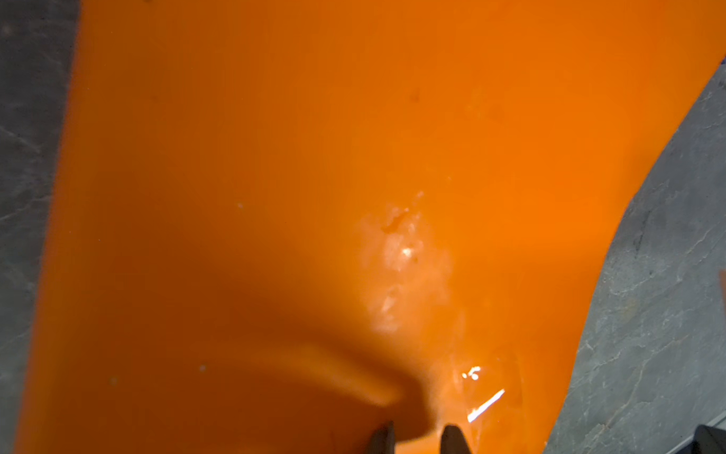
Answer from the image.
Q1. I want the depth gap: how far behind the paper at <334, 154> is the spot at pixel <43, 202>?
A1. Behind the paper at <334, 154>, at a greater camera distance, sits the spot at pixel <43, 202>, by 5.4 cm.

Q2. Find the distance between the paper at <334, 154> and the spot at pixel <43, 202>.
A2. Between the paper at <334, 154> and the spot at pixel <43, 202>, the distance is 10.5 cm.

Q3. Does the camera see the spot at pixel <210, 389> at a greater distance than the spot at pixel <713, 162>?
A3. No.

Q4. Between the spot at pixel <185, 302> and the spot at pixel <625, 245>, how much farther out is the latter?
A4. Compared with the spot at pixel <185, 302>, the spot at pixel <625, 245> is farther from the lens by 17.4 cm.

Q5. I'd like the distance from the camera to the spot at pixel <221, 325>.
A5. The distance from the camera to the spot at pixel <221, 325> is 7.0 cm.

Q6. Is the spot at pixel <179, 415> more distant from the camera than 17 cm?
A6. No.

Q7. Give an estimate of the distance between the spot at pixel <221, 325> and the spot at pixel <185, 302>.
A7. A string stretched from the spot at pixel <221, 325> to the spot at pixel <185, 302> would measure 0.7 cm.

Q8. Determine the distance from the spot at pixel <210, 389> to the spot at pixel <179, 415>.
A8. distance from the spot at pixel <210, 389> to the spot at pixel <179, 415> is roughly 0.6 cm

